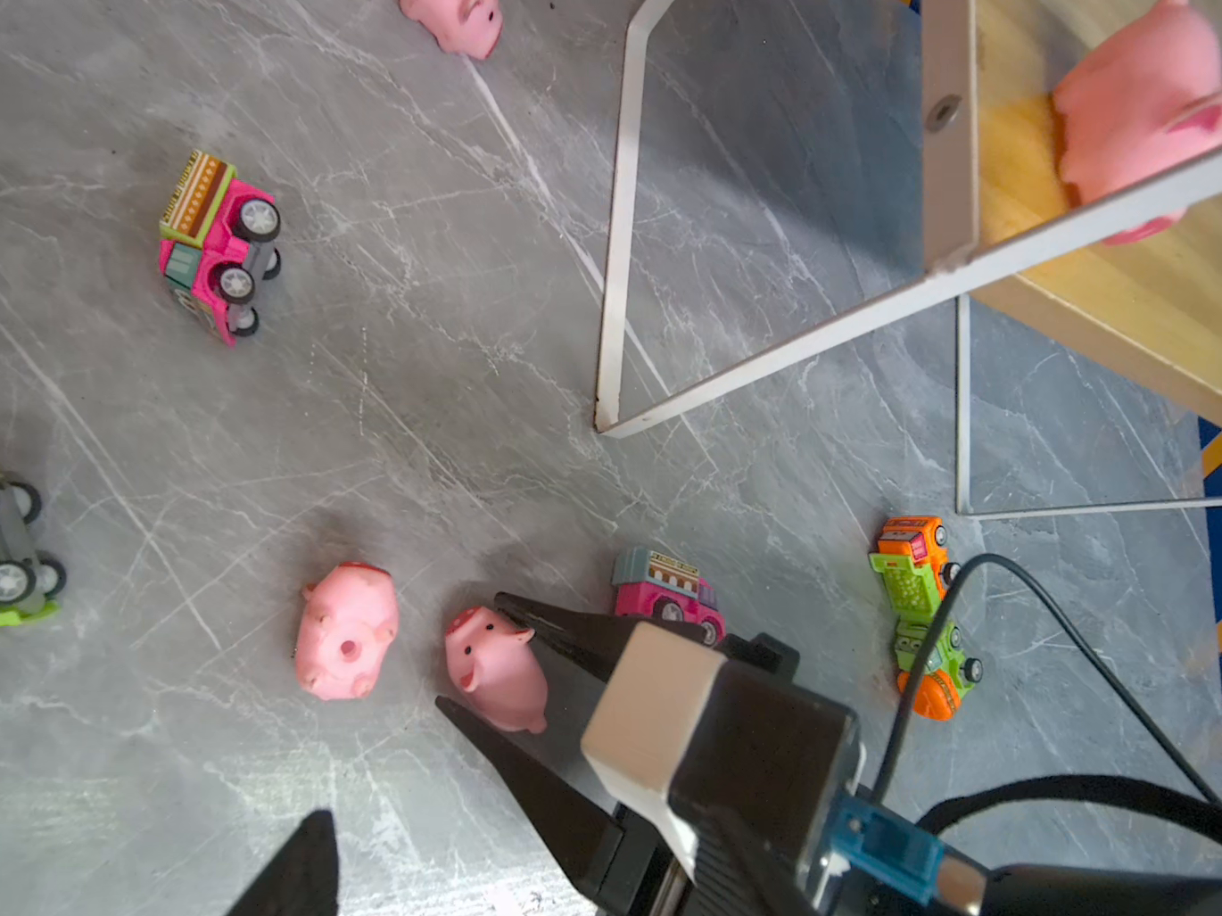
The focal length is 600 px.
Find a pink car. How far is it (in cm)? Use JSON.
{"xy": [219, 227], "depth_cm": 19.5}
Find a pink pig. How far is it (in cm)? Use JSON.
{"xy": [1147, 108], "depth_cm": 13.7}
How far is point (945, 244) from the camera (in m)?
0.14
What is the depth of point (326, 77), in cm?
24.0
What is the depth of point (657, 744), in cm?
16.2
